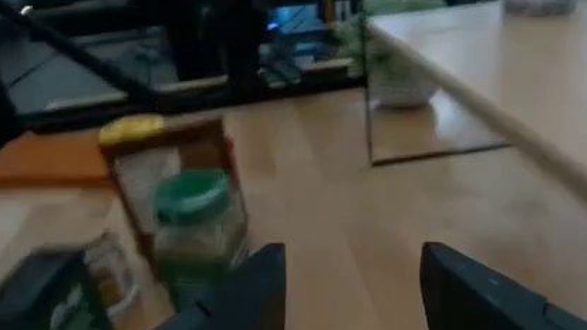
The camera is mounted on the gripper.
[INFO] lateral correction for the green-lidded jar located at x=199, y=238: left
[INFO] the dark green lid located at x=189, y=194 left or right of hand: left
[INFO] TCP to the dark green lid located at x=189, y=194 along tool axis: 5.3 in
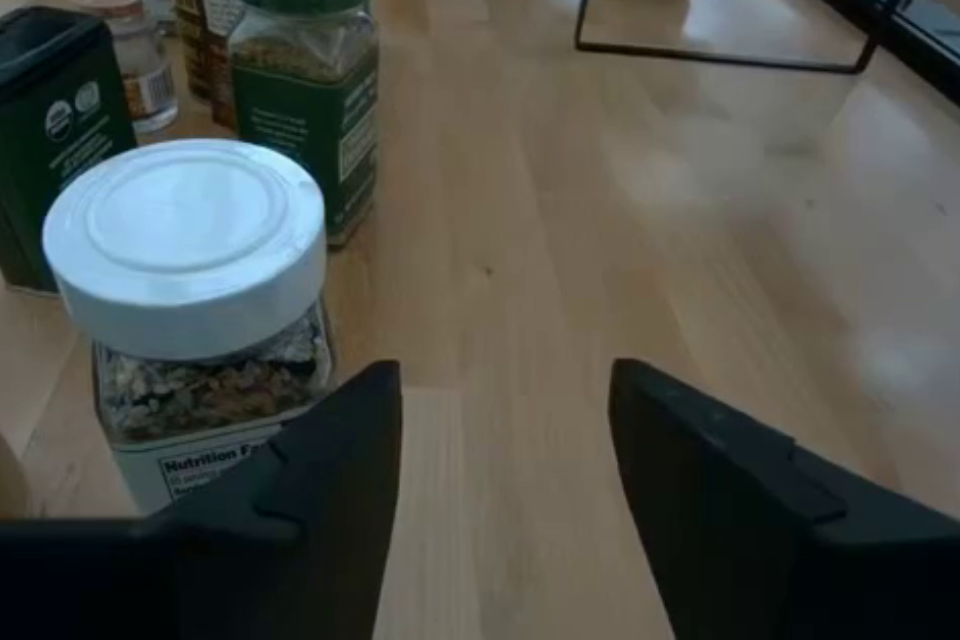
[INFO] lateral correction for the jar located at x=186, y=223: left
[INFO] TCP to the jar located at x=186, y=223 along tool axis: 0.3 in
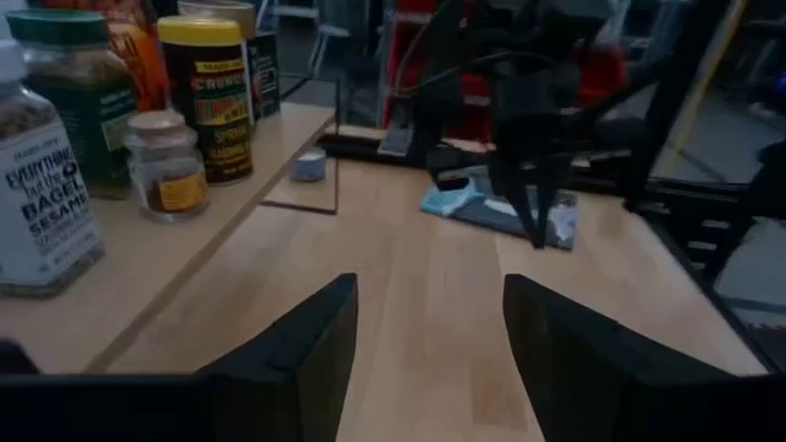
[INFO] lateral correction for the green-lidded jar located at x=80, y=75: left
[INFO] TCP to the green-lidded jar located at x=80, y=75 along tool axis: 5.5 in
